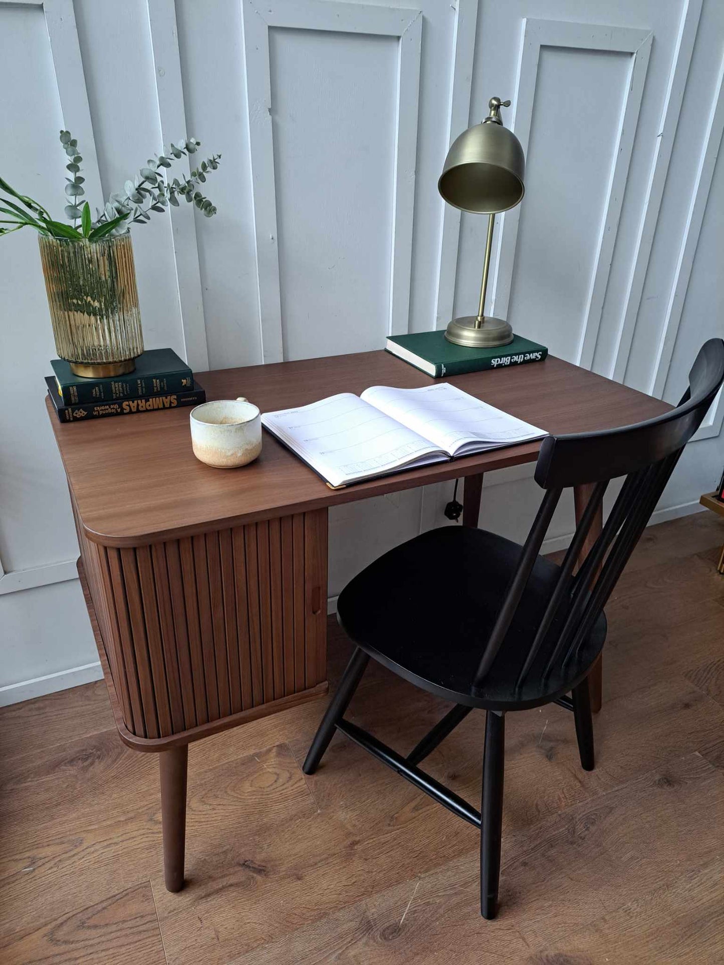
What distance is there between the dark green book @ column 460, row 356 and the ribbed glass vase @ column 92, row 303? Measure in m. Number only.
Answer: 0.61
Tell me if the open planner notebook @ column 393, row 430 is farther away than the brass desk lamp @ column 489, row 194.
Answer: no
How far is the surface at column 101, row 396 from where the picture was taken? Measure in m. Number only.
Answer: 1.30
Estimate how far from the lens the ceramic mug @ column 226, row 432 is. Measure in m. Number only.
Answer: 1.15
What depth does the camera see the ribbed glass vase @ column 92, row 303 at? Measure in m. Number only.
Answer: 1.26
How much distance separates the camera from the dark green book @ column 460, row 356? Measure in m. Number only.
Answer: 1.56
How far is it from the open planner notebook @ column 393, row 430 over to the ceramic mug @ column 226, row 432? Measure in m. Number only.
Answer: 0.24
